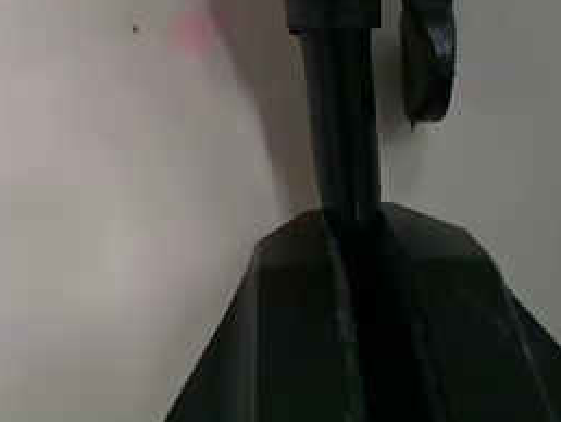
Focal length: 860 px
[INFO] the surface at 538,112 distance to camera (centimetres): 10.1
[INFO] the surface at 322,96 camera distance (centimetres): 9.1
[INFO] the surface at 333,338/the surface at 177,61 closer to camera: surface at 333,338
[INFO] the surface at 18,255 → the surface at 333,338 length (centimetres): 5.3
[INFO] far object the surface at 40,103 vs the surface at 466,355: surface at 40,103
